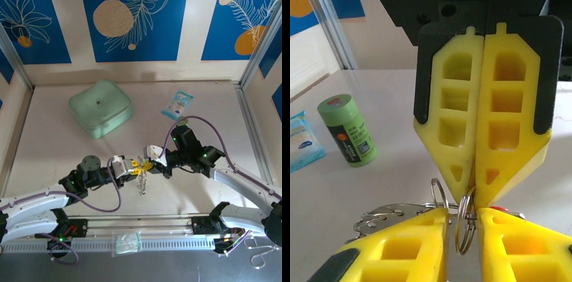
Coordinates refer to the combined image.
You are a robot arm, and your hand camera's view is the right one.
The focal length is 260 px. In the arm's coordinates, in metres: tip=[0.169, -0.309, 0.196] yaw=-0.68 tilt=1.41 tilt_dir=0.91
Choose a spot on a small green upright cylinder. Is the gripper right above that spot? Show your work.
Small green upright cylinder: at (347, 130)
Spot straight below the gripper: (463, 221)
Error right in the image ≈ -0.179 m
Error up in the image ≈ 0.237 m
Image right, in the arm's axes = (cos(yaw), sin(yaw)) = (cos(-0.68), sin(-0.68)) = (0.778, -0.629)
Image up, in the arm's axes = (-sin(yaw), cos(yaw)) = (0.629, 0.778)
Move = error right * image right + error up * image up = -0.179 * (0.778, -0.629) + 0.237 * (0.629, 0.778) = (0.010, 0.297) m
New position = tip + move = (0.169, -0.309) + (0.010, 0.297) = (0.179, -0.012) m
Distance to move = sqrt(0.010^2 + 0.297^2) = 0.297 m
Lined up (within 0.02 m)? 0.297 >= 0.02, so no
